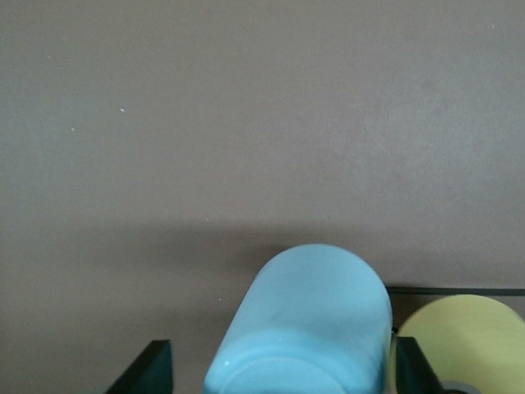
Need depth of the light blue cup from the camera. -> Estimated at 12.9 cm.
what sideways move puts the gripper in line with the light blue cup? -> Around 0.7 cm to the right.
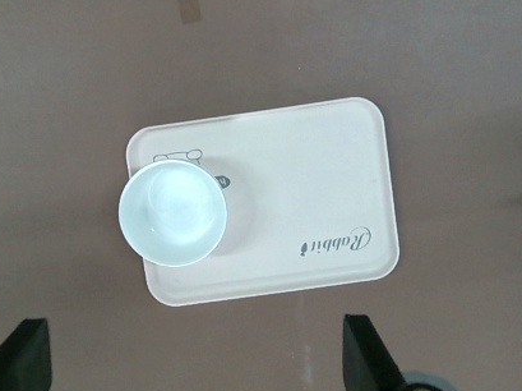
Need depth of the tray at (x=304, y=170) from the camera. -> Estimated at 58.6 cm.
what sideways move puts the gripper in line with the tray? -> Around 9.7 cm to the right.
